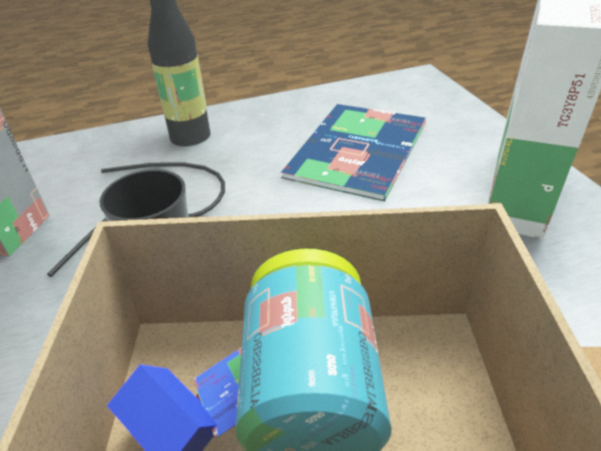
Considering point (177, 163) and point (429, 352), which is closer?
point (429, 352)

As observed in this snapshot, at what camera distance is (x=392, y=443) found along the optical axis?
0.35 meters

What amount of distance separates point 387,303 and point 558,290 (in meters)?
0.16

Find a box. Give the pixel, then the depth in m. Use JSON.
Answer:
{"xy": [552, 106], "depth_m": 0.428}

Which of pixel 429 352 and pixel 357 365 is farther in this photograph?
pixel 429 352

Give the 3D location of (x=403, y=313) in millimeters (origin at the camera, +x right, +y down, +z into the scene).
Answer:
(89, 77, 435)

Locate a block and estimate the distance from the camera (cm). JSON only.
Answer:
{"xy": [161, 412], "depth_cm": 31.1}

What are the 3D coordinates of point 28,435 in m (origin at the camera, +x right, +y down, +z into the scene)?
(-0.144, 0.112, 0.250)

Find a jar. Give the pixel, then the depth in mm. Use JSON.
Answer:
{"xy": [310, 360], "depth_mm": 247}

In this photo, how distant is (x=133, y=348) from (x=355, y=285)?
0.728 ft

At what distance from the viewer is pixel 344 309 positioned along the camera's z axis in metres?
0.28

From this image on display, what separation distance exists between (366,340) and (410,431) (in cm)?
12.5

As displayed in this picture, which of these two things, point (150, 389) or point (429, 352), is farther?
point (429, 352)

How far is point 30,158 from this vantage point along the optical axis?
672mm

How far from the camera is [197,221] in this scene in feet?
1.19

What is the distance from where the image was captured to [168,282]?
40.2 centimetres

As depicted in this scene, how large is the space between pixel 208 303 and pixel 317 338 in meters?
0.19

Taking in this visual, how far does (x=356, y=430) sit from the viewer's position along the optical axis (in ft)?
0.80

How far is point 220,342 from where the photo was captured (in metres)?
0.42

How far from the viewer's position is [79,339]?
0.31 meters
